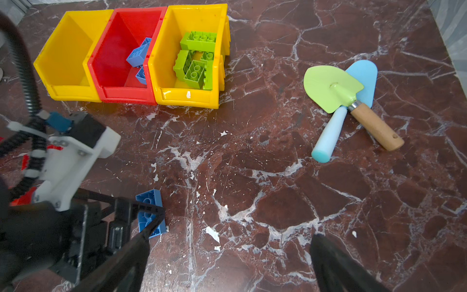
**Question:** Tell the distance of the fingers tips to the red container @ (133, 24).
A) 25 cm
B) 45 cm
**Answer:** B)

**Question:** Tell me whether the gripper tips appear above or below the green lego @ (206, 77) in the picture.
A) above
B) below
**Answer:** B)

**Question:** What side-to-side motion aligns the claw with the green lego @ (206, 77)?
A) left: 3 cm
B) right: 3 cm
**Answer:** A)

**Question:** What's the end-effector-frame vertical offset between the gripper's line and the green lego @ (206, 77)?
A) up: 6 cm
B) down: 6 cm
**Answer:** A)

